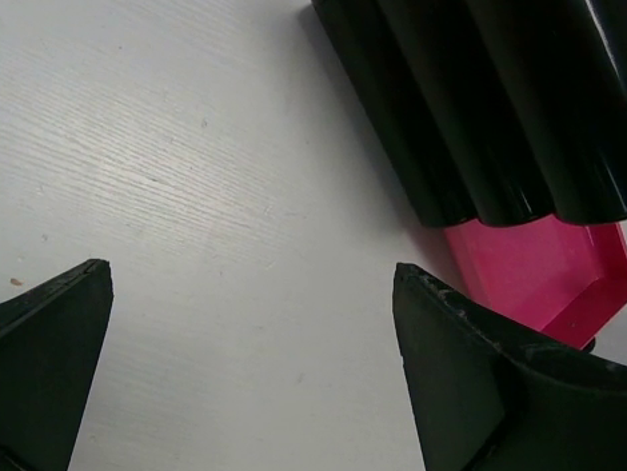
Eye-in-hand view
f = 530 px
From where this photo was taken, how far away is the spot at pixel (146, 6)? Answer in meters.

Its depth is about 0.325 meters.

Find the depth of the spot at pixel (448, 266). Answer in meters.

It's roughly 0.446 meters from the lens.

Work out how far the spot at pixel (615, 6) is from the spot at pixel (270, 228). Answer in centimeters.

It comes to 23.1 centimeters.

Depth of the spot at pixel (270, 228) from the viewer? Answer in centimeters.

The spot at pixel (270, 228) sits about 36.7 centimeters away.

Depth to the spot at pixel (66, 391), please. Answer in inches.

Roughly 4.5 inches from the viewpoint.

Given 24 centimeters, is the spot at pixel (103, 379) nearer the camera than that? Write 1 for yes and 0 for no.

0

